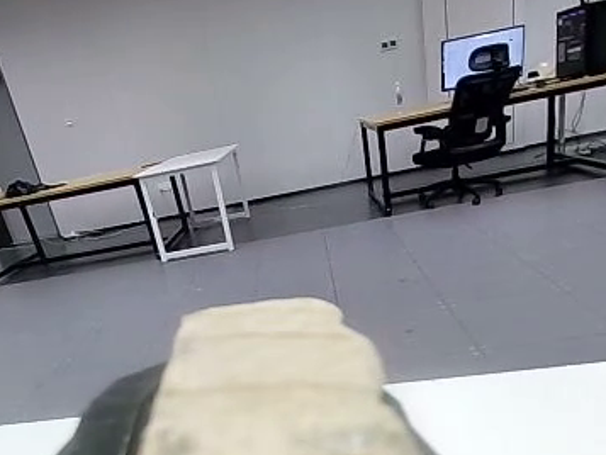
- the spot at x=284, y=309 depth estimate: 0.092 m
- 3D distance between the spot at x=579, y=379 and the spot at x=598, y=404: 0.029 m
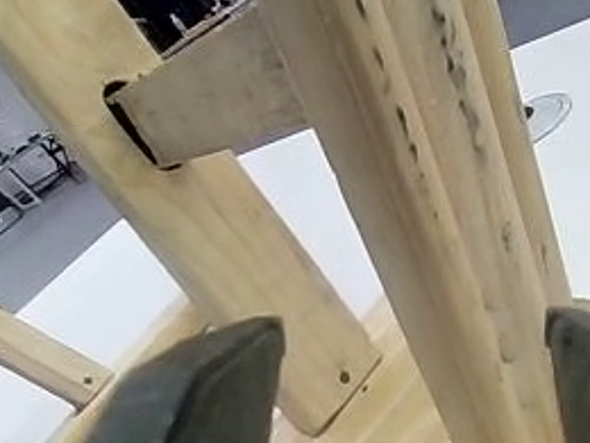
- the spot at x=10, y=69 depth estimate: 0.235 m
- 3D distance between the spot at x=493, y=219 and the spot at x=10, y=69: 0.166 m
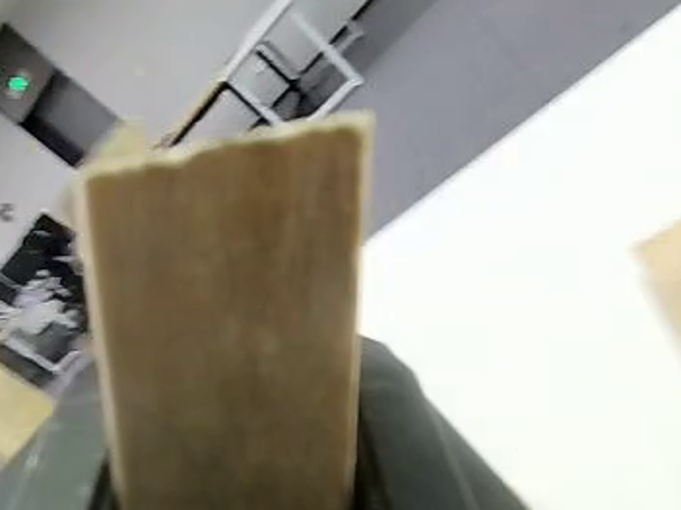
- the spot at x=231, y=192 depth estimate: 0.054 m
- 3D distance between the spot at x=385, y=379 and the spot at x=231, y=192: 0.034 m
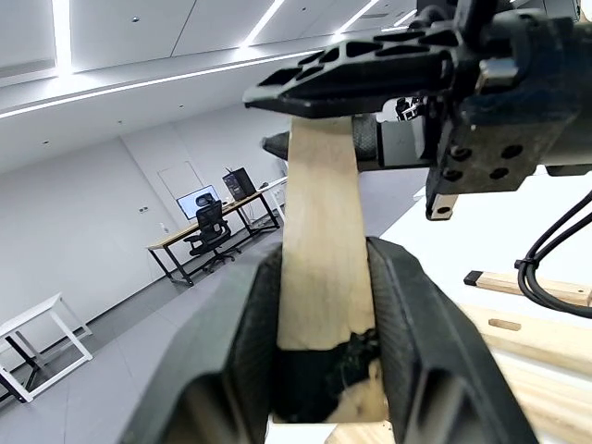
- the spot at x=416, y=286 depth estimate: 0.064 m
- 3D distance between the spot at x=577, y=40 and the spot at x=376, y=307: 0.117 m
